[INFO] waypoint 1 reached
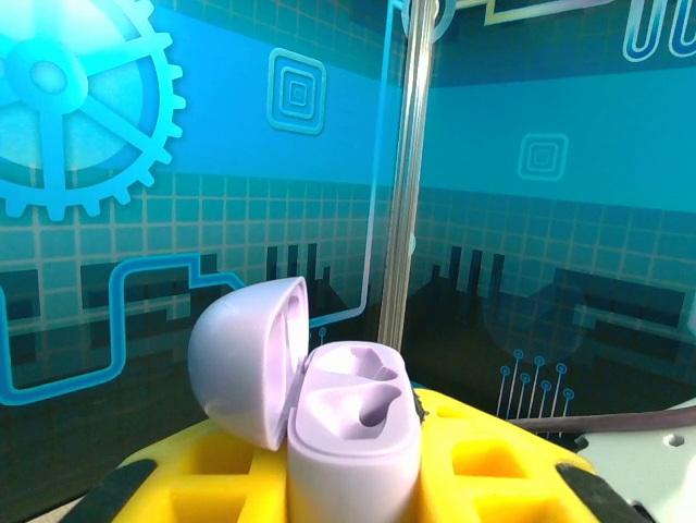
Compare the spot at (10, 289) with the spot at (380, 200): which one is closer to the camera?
Looks like the spot at (10, 289).
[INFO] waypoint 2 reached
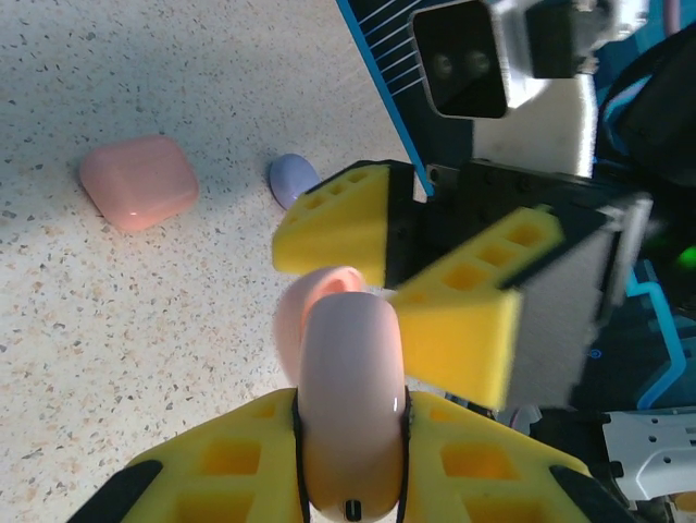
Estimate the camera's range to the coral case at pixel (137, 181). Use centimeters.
That's 21.2cm.
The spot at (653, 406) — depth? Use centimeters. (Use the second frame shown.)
Maybe 69.8cm.
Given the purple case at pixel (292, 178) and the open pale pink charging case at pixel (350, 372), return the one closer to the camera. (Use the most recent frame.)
I'd say the open pale pink charging case.
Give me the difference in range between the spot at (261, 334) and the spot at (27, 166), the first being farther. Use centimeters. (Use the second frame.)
8.8cm behind.
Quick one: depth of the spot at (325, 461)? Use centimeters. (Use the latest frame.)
Maybe 7.1cm.
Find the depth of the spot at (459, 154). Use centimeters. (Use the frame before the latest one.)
I'd say 79.9cm.
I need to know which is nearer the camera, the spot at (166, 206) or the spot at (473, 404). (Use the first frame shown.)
Closer: the spot at (166, 206)
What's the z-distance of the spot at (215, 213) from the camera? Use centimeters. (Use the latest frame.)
It's about 27.6cm away.
